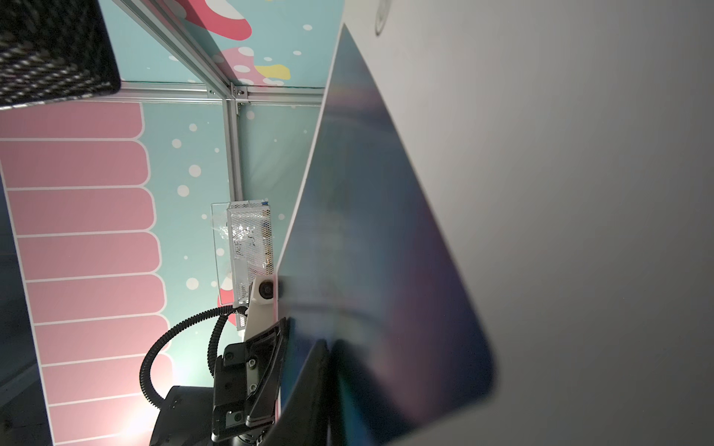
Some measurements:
Q: What's the range from the camera to pixel (196, 133)? Answer in inches.
A: Roughly 24.6 inches.
Q: What distance is pixel (171, 244) from the camera at? Answer in inches.
A: Roughly 25.5 inches.
Q: Camera distance of pixel (176, 430)? Answer in inches.
A: Roughly 9.6 inches.
Q: For this image, is pixel (316, 358) less than 2.2 inches away from the camera?
A: No.
Q: Please estimate how far pixel (209, 222) lies from pixel (91, 419). Answer in inches.
A: Roughly 23.5 inches.
Q: What distance is pixel (202, 283) from the camera at? Answer in inches.
A: Roughly 26.4 inches.
Q: If I'm looking through this camera, how far away is pixel (91, 419)? Answer in inches.
A: Roughly 26.5 inches.
